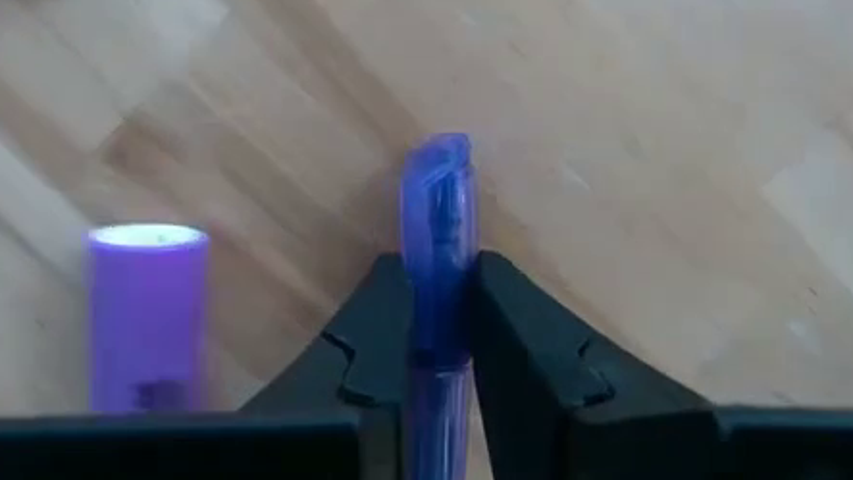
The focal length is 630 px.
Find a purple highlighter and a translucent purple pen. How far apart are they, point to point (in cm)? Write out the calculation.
Purple highlighter: at (149, 257), depth ≈ 8.5 cm
Translucent purple pen: at (439, 180), depth ≈ 9.0 cm
Offset in the image plane ≈ 4.1 cm
Depth offset = 9.0 - 8.5 = 0.5 cm
Distance = sqrt(offset in the image plane^2 + depth offset^2) = sqrt(4.1^2 + 0.5^2) = 4.1 cm
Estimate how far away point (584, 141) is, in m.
0.108
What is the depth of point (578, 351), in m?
0.069
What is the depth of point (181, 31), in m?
0.101
